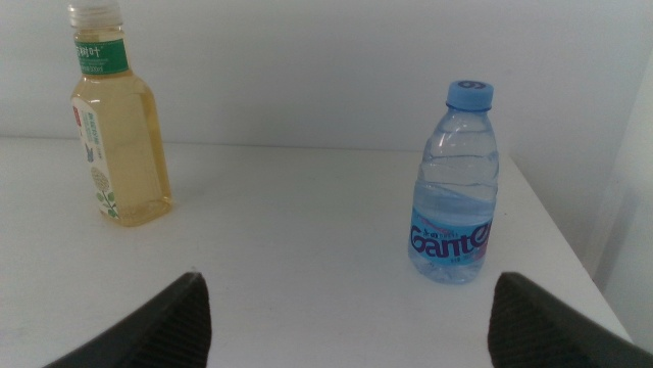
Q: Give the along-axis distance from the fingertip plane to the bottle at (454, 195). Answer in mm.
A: ~229 mm
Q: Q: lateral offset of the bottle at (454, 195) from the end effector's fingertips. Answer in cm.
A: 9.2 cm to the right
